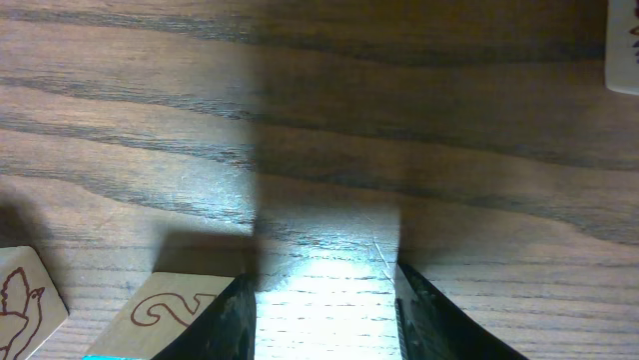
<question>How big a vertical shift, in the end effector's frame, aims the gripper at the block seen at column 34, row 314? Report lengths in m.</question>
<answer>down: 0.007</answer>
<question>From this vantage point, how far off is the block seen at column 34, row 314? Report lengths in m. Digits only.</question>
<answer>0.098</answer>
